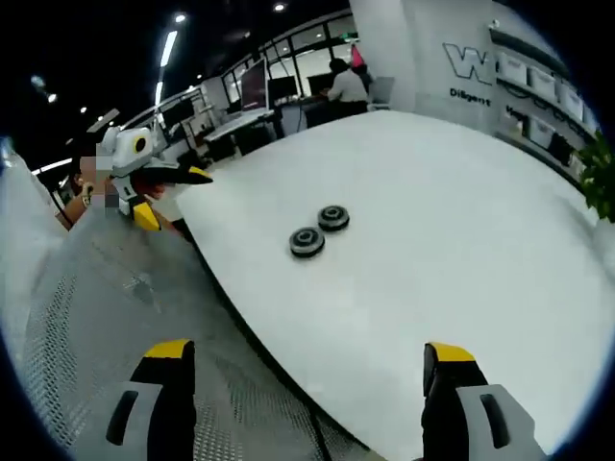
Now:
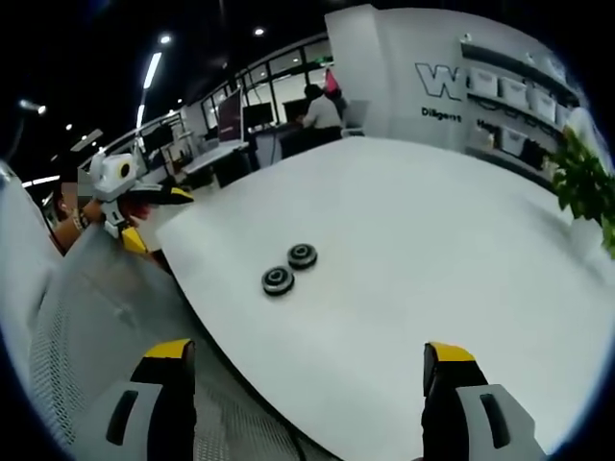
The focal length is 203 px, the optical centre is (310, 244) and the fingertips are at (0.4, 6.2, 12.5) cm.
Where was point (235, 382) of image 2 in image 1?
[254, 353]
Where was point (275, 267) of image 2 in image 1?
[304, 228]
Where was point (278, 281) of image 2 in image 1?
[307, 242]
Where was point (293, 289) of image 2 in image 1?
[322, 252]
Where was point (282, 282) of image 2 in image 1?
[311, 244]
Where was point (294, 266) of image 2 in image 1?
[324, 228]
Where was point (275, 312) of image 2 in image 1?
[302, 276]
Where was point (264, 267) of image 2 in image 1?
[292, 229]
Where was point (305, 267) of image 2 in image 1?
[336, 229]
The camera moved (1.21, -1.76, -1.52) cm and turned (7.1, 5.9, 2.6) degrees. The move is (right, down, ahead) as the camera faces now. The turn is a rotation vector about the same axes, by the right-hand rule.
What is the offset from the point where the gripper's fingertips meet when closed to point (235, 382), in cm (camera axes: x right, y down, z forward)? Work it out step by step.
In image 1: (254, 353)
Lens distortion: too large to triangulate
Depth by eye ≈ 17.6 cm
Right of the camera ≈ -8.2 cm
Down from the camera ≈ 15.4 cm
Offset = (right, down, depth) - fingertips = (-8.2, 15.4, 17.6) - (0.4, 6.2, 12.5) = (-8.6, 9.2, 5.1) cm
Between the fingers? no
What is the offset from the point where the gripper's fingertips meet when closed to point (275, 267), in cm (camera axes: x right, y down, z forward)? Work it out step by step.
In image 1: (304, 228)
Lens distortion: small
With the camera's turn undone = (304, 228) rotated by (-7.1, -5.9, -2.6) degrees = (283, 254)
Disparity in y = 254 - 267 = -13 px
Pixels from centre = 254 - 244 = 10 px
Depth = (focal length * move down - pixels from centre * move ahead) / disparity = (203 * (-1.76) - 10 * (-1.52)) / (-13) = (-357.28 - (-15.2)) / (-13) = -342.08 / (-13) = 26.3 cm
Right of the camera = (x - centre x) * depth / focal length = (275 - 310) * 26.3 / 203 = -4.5 cm
Down from the camera = (y - centre y) * depth / focal length = (267 - 244) * 26.3 / 203 = 3.0 cm
Offset = (right, down, depth) - fingertips = (-4.5, 3.0, 26.3) - (0.4, 6.2, 12.5) = (-4.9, -3.2, 13.8) cm
Between the fingers? no
